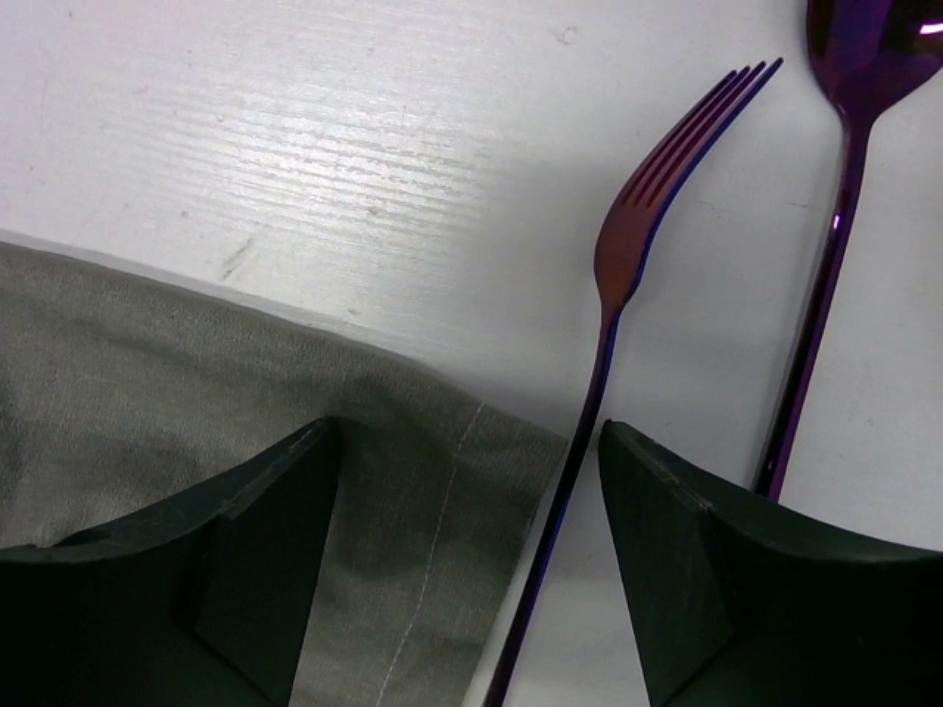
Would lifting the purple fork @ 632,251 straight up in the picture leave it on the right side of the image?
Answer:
yes
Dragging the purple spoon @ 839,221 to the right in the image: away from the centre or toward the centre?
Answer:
away from the centre
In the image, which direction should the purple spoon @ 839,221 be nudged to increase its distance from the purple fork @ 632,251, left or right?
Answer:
right
